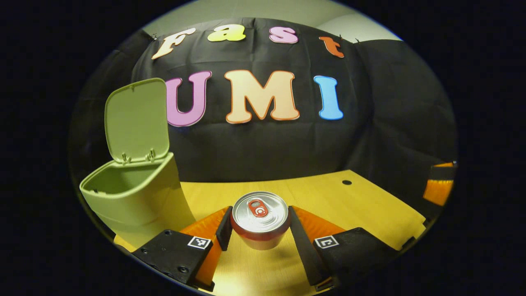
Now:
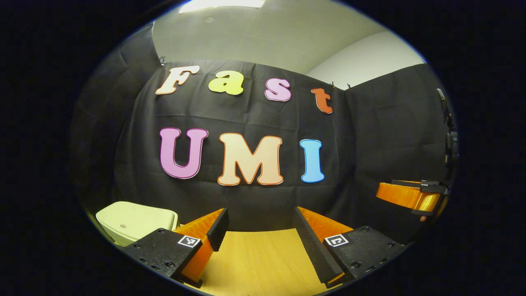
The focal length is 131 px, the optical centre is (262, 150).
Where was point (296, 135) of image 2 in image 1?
[309, 72]
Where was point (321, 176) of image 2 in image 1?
[340, 114]
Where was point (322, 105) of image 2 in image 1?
[332, 50]
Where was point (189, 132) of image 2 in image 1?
[191, 77]
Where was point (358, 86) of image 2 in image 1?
[368, 42]
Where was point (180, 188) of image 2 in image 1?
[186, 137]
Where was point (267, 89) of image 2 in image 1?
[271, 34]
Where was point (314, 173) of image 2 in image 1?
[332, 110]
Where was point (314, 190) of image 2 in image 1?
[334, 129]
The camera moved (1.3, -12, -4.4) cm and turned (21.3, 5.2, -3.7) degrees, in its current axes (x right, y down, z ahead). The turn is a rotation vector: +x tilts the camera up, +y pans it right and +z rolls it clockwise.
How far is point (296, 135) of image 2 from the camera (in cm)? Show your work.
Match in image 1: (309, 72)
Lens distortion: too large to triangulate
Depth by eye ≈ 72.9 cm
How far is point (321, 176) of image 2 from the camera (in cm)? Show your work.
Match in image 1: (340, 114)
Lens distortion: too large to triangulate
Depth by eye ≈ 69.6 cm
